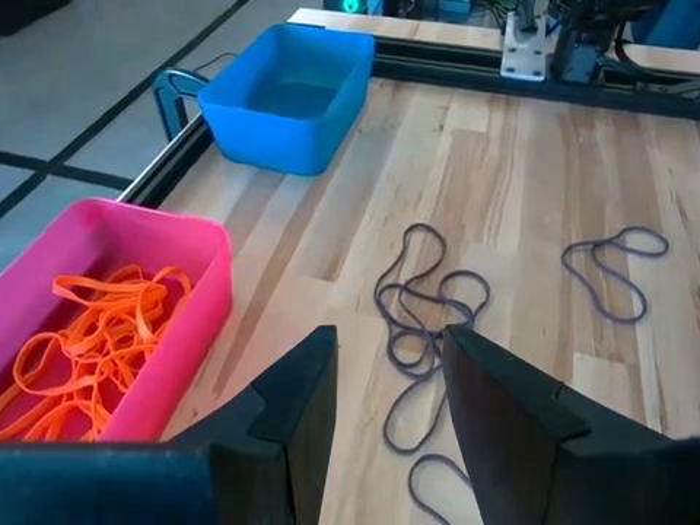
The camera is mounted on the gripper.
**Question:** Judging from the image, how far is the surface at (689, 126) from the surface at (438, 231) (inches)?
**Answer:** 13.1 inches.

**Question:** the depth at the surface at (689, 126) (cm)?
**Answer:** 50.8 centimeters.

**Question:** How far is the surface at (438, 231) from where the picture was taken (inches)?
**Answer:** 16.0 inches.

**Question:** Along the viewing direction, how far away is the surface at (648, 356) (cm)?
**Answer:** 32.3 centimeters.

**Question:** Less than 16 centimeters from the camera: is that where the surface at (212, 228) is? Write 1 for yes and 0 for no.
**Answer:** 0

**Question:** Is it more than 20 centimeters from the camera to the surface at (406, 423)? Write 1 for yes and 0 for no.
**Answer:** 1

